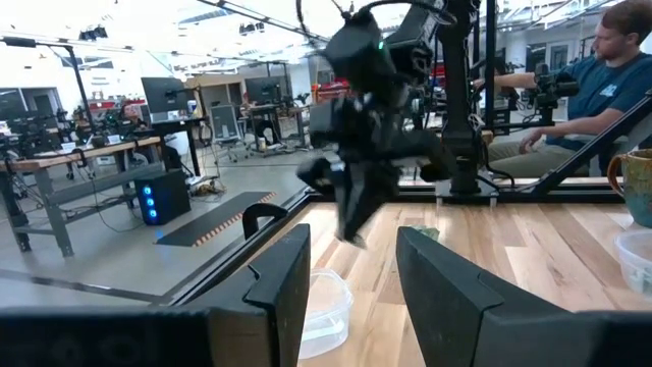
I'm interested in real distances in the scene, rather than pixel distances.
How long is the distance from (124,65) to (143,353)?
19.751ft

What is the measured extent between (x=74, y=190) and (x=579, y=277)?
3.71 metres

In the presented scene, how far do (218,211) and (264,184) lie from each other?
0.70 meters

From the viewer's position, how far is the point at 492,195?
0.71 meters

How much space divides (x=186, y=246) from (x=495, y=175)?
2.55 m

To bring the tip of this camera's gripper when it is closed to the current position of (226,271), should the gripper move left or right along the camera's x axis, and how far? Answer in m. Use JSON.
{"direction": "left", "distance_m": 0.176}

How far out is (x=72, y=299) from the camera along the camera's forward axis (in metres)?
2.11

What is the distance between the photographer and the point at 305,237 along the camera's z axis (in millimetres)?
97

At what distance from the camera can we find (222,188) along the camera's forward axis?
4.15 m

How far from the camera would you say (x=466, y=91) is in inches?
24.56

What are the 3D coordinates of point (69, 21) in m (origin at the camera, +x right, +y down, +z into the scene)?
(-3.576, -2.273, 4.515)

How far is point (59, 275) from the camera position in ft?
8.07

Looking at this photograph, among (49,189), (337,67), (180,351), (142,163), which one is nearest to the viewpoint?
(180,351)

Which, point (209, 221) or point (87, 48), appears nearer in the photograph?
point (209, 221)

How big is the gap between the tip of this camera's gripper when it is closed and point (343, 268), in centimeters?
42.4

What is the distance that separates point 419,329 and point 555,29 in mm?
5708

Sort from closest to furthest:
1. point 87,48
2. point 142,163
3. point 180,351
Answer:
1. point 180,351
2. point 142,163
3. point 87,48

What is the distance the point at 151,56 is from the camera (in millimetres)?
5112

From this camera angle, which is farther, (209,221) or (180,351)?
(209,221)

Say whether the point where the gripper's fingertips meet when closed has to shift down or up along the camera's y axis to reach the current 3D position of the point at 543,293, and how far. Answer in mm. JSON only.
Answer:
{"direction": "down", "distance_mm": 115}

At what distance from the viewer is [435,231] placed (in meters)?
0.60

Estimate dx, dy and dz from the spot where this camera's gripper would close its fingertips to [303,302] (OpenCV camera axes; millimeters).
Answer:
(-17, 13, -18)

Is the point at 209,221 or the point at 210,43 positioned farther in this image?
the point at 210,43

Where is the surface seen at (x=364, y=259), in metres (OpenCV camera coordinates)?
(0.059, 0.120, 0.541)

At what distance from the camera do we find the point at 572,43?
4.37m

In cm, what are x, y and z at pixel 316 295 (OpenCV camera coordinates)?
(-1.5, 13.4, 40.7)

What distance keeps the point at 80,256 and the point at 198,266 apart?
124.5cm
